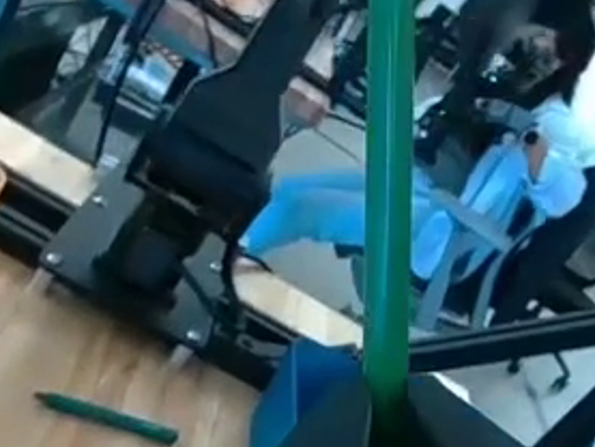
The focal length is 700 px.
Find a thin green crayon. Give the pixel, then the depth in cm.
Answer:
[387, 157], 9.6 cm

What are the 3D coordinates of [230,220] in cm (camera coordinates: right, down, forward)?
(-4.7, -0.1, 50.1)

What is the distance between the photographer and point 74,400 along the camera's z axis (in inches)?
16.29

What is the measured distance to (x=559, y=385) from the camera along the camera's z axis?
3.058m

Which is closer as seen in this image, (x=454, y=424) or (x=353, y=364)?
(x=454, y=424)

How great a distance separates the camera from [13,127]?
67.2 centimetres

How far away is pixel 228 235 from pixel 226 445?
149 millimetres

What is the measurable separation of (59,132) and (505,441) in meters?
2.512

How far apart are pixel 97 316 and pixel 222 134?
0.160m

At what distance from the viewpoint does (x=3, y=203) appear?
54.3 cm

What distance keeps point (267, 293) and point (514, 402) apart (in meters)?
2.286

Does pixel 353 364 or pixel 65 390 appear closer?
pixel 65 390

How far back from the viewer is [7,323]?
0.448 meters

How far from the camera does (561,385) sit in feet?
10.019

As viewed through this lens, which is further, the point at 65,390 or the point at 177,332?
the point at 177,332

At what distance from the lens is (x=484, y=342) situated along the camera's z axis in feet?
1.644

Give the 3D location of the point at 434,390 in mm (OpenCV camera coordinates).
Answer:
(19, 23, 95)

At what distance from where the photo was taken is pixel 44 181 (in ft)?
2.014
